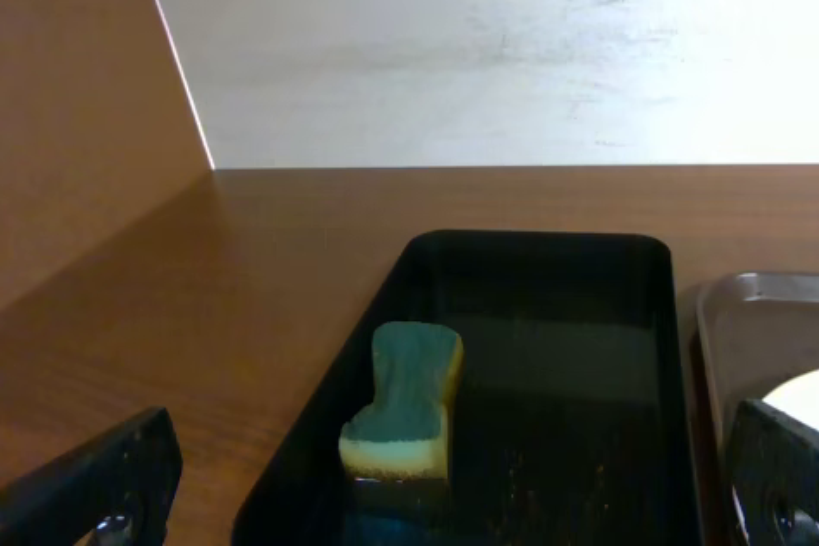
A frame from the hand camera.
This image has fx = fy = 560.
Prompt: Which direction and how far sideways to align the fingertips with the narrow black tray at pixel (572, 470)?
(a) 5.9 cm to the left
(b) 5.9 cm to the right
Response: b

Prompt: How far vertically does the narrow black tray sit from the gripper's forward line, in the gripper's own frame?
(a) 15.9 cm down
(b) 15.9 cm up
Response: a

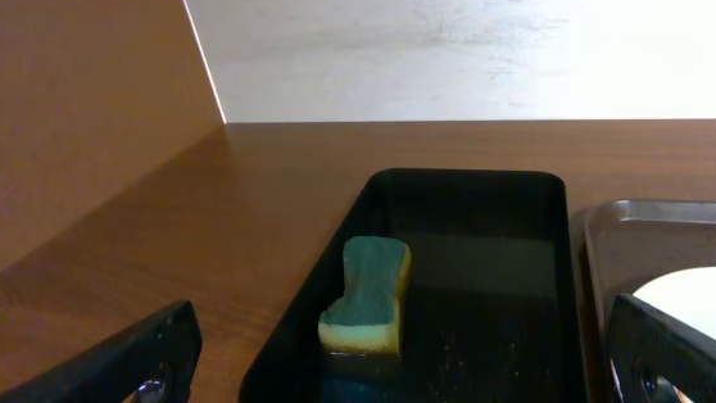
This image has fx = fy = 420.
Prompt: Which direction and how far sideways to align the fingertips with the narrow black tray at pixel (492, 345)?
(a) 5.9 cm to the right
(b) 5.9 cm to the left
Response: a

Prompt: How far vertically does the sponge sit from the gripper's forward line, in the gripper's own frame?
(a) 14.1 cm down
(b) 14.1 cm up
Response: a

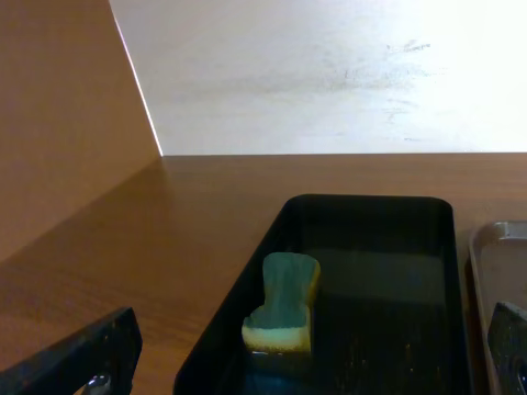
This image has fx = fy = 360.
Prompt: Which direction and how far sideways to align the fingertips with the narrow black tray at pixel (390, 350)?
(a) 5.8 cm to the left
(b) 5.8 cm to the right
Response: b

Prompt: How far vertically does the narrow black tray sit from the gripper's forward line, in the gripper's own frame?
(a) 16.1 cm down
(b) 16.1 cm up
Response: a

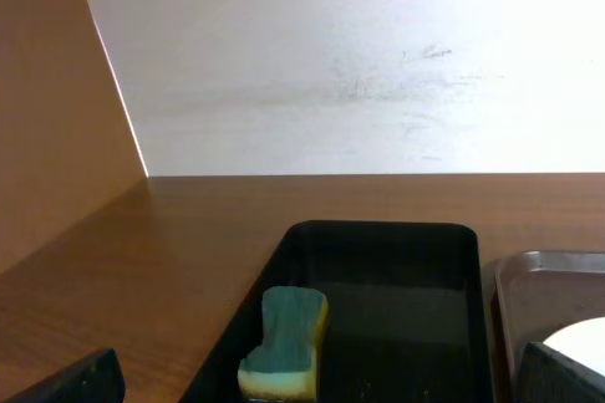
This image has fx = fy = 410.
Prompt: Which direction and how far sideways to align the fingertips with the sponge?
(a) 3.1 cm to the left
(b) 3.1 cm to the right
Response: a

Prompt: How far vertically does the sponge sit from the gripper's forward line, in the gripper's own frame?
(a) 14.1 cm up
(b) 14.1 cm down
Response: b

